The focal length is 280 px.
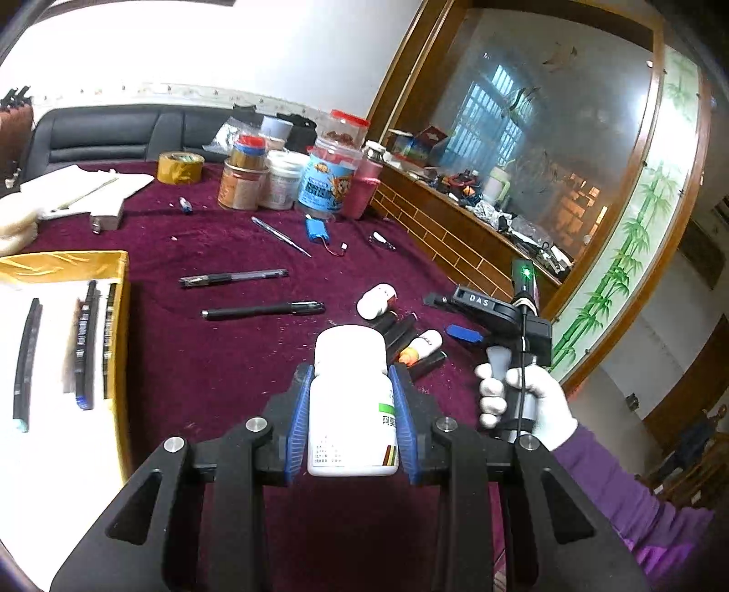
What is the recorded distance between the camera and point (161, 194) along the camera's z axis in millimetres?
409

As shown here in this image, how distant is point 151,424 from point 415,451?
188 millimetres

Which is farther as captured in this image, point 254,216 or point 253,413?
point 254,216

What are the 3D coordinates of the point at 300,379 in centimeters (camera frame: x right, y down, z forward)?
(-1.9, 3.0, 10.3)

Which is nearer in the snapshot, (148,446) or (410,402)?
(410,402)

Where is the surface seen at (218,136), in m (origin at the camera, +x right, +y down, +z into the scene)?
(-0.661, -0.820, 1.125)

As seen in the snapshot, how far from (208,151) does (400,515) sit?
4.783 ft

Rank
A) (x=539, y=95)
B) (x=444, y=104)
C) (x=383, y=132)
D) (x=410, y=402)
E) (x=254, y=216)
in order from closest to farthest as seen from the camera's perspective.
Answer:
1. (x=410, y=402)
2. (x=254, y=216)
3. (x=539, y=95)
4. (x=444, y=104)
5. (x=383, y=132)

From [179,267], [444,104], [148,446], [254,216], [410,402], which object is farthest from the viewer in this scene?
[444,104]

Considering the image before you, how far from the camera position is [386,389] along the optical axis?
0.10 m

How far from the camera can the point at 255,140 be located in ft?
1.34

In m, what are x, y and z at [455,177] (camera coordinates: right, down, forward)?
(0.486, -0.566, 1.155)

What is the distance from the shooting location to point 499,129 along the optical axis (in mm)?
1041

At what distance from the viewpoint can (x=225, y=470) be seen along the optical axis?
0.180 ft

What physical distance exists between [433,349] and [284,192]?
393 millimetres

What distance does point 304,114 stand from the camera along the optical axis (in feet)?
4.88

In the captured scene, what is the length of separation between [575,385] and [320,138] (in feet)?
3.68

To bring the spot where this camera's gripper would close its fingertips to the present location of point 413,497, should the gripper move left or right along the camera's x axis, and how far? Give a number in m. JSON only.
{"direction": "right", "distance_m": 0.052}

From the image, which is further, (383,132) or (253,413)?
(383,132)

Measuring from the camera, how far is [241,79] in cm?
115.2

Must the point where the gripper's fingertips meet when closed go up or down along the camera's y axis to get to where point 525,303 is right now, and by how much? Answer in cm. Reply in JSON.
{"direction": "up", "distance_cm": 3.0}

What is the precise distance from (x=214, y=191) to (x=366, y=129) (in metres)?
0.33

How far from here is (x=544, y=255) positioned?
0.84 meters

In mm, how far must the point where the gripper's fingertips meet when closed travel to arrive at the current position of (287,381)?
125

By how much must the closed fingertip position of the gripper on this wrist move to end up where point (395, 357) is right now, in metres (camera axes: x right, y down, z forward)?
(0.050, 0.030, 0.175)

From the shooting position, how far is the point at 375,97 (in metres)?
1.55

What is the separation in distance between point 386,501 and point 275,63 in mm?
1881
